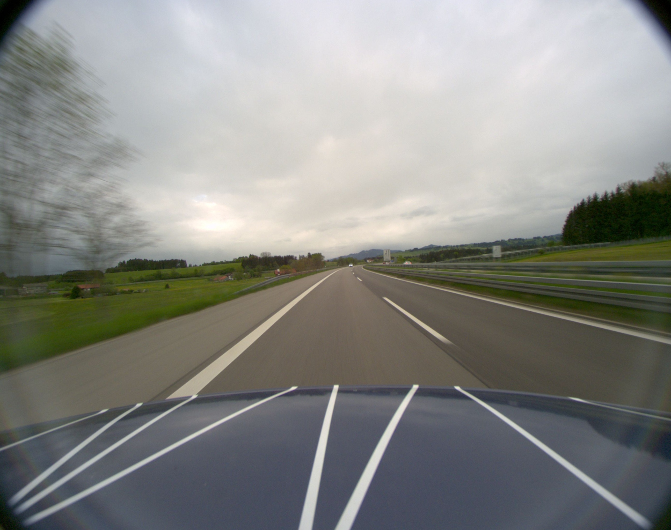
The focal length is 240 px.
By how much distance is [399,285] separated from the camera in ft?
55.4

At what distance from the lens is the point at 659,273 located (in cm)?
705

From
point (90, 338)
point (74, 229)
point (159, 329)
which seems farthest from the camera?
point (74, 229)

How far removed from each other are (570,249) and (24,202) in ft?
350

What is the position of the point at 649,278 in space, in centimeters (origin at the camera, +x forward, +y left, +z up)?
(701, -931, -31)

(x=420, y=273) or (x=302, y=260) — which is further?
(x=302, y=260)

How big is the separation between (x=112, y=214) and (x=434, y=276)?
1830 centimetres

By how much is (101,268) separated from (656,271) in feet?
67.4

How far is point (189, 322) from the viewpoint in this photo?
729cm

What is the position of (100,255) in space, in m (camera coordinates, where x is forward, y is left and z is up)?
(10.29, 10.32, 0.54)

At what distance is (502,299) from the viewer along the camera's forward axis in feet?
29.8

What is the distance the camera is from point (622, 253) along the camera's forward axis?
49996mm

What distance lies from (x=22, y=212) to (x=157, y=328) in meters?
4.93

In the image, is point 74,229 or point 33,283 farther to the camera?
point 74,229

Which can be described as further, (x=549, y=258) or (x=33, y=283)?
(x=549, y=258)

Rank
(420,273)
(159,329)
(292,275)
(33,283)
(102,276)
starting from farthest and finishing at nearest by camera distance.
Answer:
(292,275)
(420,273)
(102,276)
(33,283)
(159,329)

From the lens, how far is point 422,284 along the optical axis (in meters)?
17.0

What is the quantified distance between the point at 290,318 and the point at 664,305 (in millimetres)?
8574

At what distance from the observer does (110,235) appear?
33.9 ft

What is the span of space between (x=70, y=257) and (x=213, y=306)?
6.24m

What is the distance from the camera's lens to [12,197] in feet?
22.9

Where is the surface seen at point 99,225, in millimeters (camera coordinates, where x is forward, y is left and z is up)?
(10587, 10648, 1876)

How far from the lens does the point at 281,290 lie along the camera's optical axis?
637 inches
